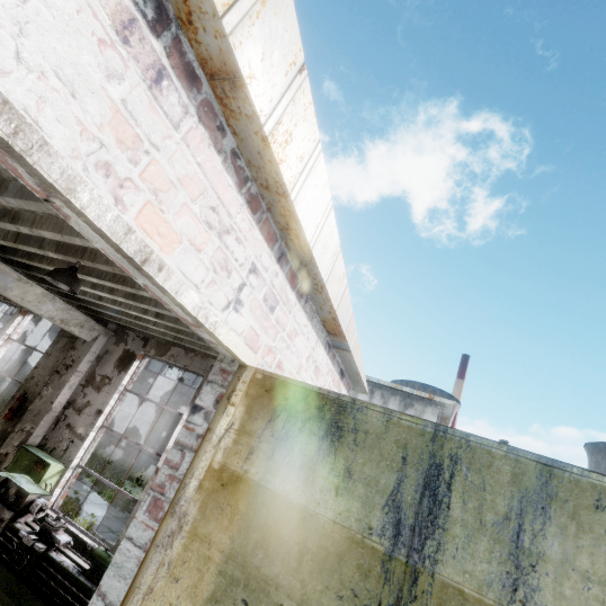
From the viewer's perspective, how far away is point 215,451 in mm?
2610

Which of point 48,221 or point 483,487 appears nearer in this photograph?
point 483,487

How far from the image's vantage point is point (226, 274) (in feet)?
8.15

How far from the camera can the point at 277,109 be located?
2202 millimetres

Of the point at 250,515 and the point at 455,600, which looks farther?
the point at 250,515

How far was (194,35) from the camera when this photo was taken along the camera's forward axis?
1.79 m

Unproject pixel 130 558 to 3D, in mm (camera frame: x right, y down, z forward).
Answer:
(-1187, 1751, 2439)

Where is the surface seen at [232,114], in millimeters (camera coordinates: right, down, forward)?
(-411, -1097, 2119)

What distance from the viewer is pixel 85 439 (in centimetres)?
684

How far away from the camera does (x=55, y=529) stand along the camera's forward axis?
15.8ft

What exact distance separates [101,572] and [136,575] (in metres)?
2.91

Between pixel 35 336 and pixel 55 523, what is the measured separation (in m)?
23.7

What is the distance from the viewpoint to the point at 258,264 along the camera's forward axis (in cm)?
281

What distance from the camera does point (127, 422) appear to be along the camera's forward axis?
18427mm

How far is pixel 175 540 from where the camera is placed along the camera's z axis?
7.78ft

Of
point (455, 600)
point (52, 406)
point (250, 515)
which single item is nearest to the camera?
point (455, 600)

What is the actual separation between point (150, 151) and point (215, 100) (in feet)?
1.89

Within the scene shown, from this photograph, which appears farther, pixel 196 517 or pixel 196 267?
pixel 196 517

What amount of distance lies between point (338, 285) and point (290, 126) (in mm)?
1794

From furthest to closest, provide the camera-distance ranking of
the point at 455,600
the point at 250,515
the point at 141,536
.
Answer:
the point at 141,536 > the point at 250,515 > the point at 455,600

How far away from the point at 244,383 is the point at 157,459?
55.6 ft

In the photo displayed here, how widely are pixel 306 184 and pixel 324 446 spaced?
1.88m

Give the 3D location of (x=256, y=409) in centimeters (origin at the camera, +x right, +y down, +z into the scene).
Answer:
(-35, 80, 268)
